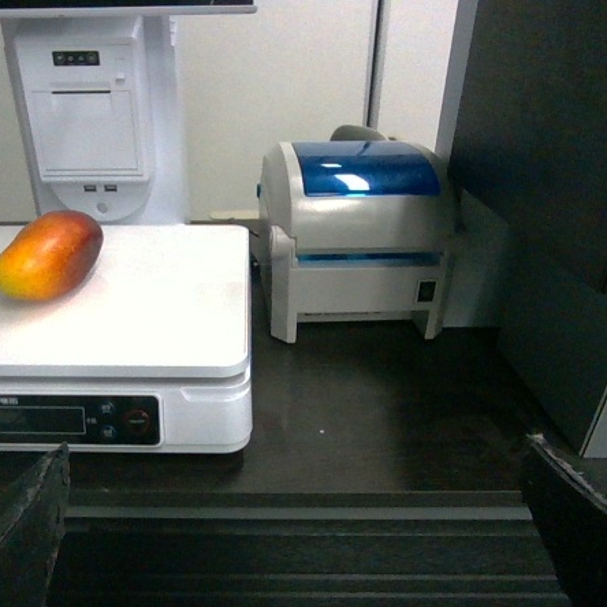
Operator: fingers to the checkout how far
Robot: 14.1 inches
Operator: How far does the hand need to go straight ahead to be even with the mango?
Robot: 12.5 inches
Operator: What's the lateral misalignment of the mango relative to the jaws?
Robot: left by 6.3 inches
